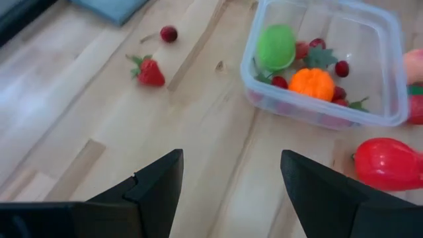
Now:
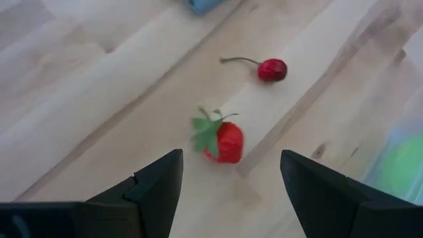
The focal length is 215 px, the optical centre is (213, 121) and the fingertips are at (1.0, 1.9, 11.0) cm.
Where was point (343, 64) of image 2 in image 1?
[217, 19]
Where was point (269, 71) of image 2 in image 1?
[166, 33]
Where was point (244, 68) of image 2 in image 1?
[155, 41]
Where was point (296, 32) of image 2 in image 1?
[181, 15]
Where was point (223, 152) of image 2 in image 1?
[146, 74]
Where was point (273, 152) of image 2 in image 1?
[189, 75]
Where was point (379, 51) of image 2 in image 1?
[239, 6]
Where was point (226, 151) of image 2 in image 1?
[146, 73]
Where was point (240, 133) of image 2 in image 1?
[154, 62]
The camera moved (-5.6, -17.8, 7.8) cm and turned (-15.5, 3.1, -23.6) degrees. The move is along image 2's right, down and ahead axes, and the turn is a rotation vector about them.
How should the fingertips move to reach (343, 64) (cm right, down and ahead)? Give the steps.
In image 1: (217, 19)
Lens distortion: small
Without the rotation = (217, 19) rotated by (15.5, -3.1, 23.6) degrees = (266, -52)
Shift in y = -52 − 64 = -116 px
Pixels from centre = -52 − 121 = -173 px
Depth = (focal length × move down − pixels from centre × move ahead) / shift = (215 × (-17.8) − (-173) × 7.8) / (-116) = (-3827 − (-1349.4)) / (-116) = -2477.6 / (-116) = 21.4 cm
Right of the camera ≈ 13.1 cm
Down from the camera ≈ -5.8 cm
From the fingertips = (right, down, depth) − fingertips = (13.1, -5.8, 21.4) − (1.0, 1.9, 11.0) = (12.1, -7.7, 10.4) cm
If I closed now, would that point be between the fingertips? no
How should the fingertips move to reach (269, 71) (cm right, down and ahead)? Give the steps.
In image 1: (166, 33)
Lens distortion: small
Without the rotation = (166, 33) rotated by (15.5, -3.1, 23.6) degrees = (205, -63)
Shift in y = -63 − 71 = -134 px
Pixels from centre = -63 − 121 = -184 px
Depth = (focal length × move down − pixels from centre × move ahead) / shift = (215 × (-17.8) − (-184) × 7.8) / (-134) = (-3827 − (-1435.2)) / (-134) = -2391.8 / (-134) = 17.8 cm
Right of the camera = (x − centre x) × depth / focal length = (269 − 213) × 17.8 / 215 = 4.6 cm
Down from the camera = (y − centre y) × depth / focal length = (71 − 121) × 17.8 / 215 = -4.1 cm
From the fingertips = (right, down, depth) − fingertips = (4.6, -4.1, 17.8) − (1.0, 1.9, 11.0) = (3.6, -6.0, 6.8) cm
If I closed now, would that point be between the fingertips? no
